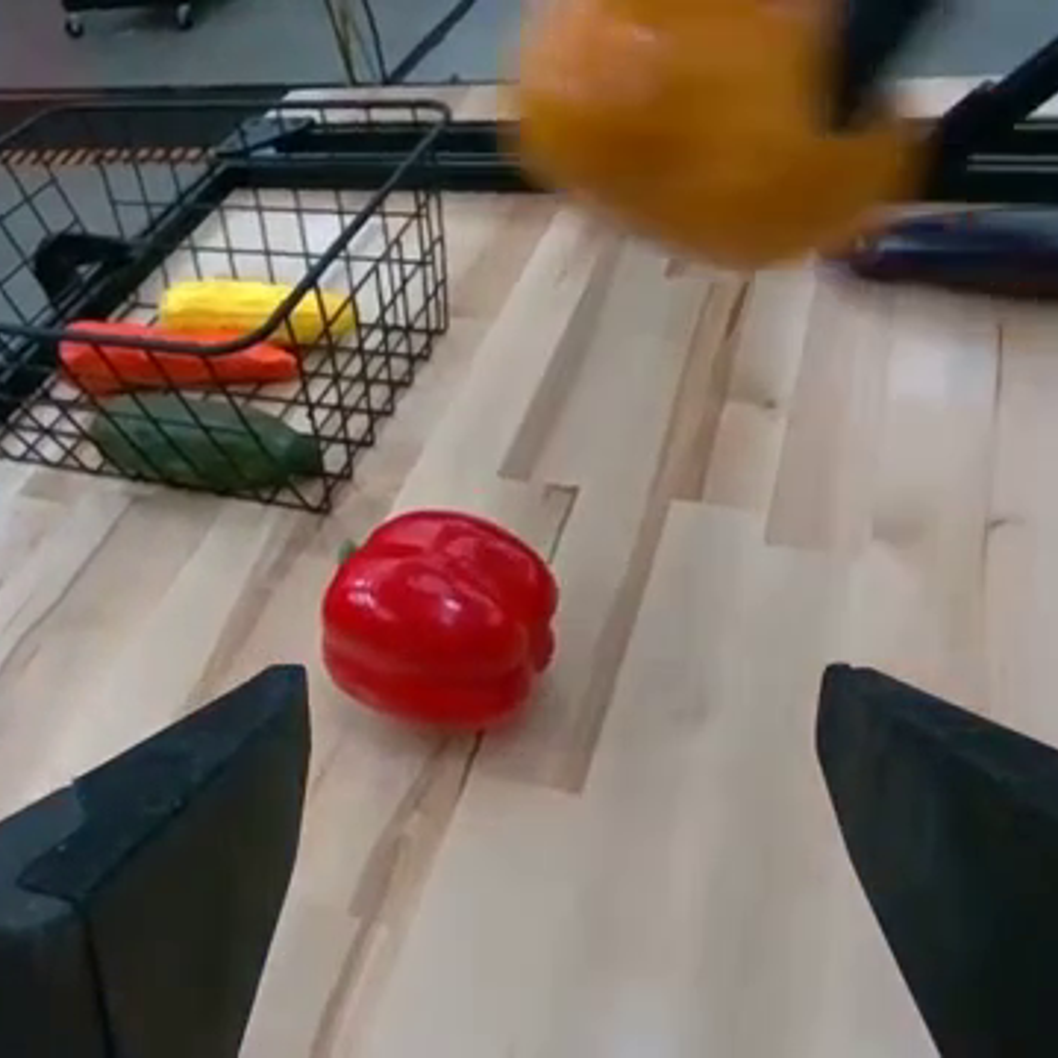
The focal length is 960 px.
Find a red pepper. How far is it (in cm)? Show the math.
Position in the image: (445, 589)
Opposite edges: (324, 601), (551, 633)
Size in the image = sqrt((551 - 324)**2 + (633 - 601)**2) = 229 px
True size ~ 8.3 cm
Distance from the camera = focal length * true size / size in the image = 960 * 8.3 / 229 = 34.8 cm
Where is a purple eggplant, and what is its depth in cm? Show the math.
Position in the image: (1056, 254)
Opposite edges: (1000, 210), (1000, 295)
Size in the image = 295 - 210 = 85 px
True size ~ 4.5 cm
Distance from the camera = focal length * true size / size in the image = 960 * 4.5 / 85 = 50.8 cm
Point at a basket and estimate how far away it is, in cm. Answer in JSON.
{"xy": [242, 224], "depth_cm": 69.8}
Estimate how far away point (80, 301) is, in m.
0.629
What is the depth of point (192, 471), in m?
0.489
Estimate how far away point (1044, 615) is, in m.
0.368
